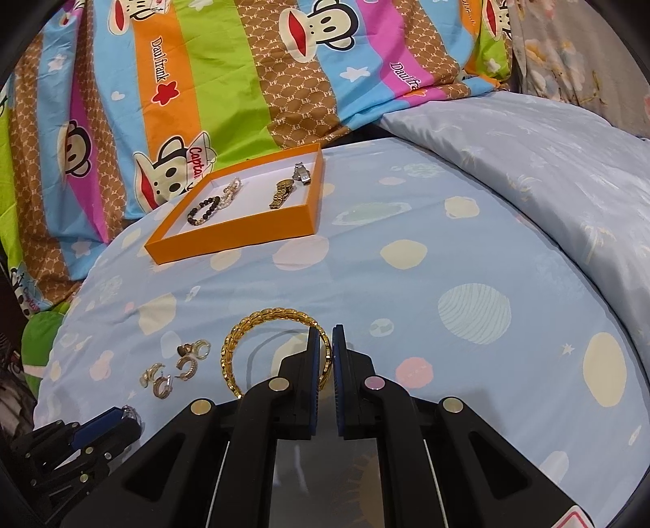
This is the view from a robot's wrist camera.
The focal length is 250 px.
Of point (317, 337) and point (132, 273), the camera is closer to point (317, 337).
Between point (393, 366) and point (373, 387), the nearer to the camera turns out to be point (373, 387).
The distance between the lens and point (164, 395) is 13.9 centimetres.
